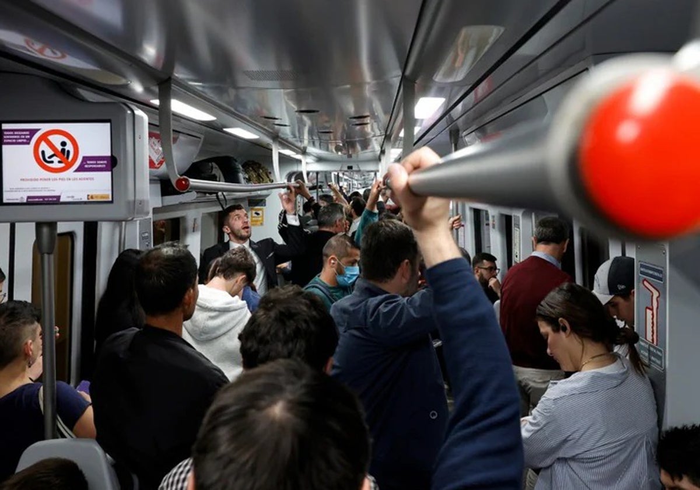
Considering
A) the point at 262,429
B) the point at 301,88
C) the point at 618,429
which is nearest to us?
the point at 262,429

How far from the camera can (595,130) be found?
10.2 inches

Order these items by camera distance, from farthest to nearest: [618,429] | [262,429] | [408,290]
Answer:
1. [408,290]
2. [618,429]
3. [262,429]

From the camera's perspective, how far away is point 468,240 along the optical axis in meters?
7.87

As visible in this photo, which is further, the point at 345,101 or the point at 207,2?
the point at 345,101

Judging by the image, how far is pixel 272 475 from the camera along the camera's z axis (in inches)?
26.7

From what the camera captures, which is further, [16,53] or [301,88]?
[301,88]

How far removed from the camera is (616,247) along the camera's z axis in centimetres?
320

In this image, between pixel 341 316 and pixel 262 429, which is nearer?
pixel 262 429

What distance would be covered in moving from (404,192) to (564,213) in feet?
1.74

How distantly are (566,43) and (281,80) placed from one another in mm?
1315

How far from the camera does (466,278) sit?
2.93ft

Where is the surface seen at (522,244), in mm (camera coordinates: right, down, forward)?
(1757, -3, 5410)

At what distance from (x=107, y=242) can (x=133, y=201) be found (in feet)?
6.46

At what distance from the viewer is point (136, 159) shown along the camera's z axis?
76.7 inches

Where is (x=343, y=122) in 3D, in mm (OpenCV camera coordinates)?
(-53, -970, 4207)

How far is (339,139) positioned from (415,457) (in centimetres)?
418

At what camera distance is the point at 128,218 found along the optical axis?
194cm

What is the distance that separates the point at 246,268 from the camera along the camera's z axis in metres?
3.25

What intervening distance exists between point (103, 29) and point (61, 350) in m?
2.43

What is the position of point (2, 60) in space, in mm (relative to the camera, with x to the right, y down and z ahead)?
(-1274, -676, 1949)

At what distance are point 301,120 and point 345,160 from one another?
475 cm

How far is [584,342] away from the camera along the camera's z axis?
6.43 feet
